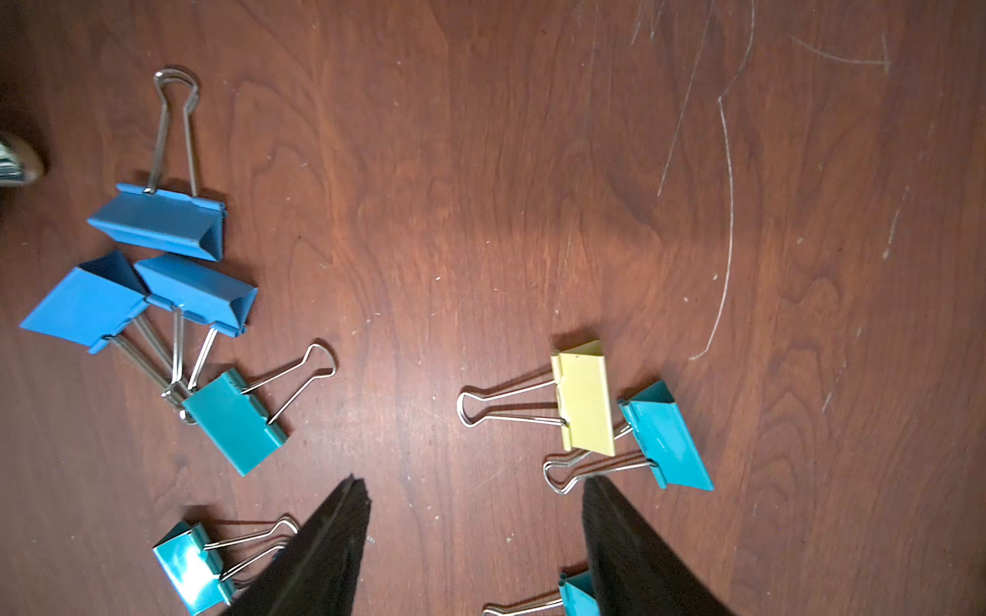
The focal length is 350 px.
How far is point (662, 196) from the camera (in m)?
0.167
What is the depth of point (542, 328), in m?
0.185
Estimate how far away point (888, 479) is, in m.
0.190
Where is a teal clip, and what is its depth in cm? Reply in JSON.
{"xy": [248, 435], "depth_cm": 19.6}
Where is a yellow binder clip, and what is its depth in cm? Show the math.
Pixel: (580, 383)
Edge pixels: (458, 416), (609, 397)
Span in the image = √((609 − 458)² + (416 − 397)²) = 152 px
Actual span ≈ 8.2 cm
Depth = focal length × actual span ÷ span in the image = 350 × 8.2 ÷ 152 = 18.9 cm
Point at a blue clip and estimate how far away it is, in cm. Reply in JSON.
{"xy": [97, 300], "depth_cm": 18.1}
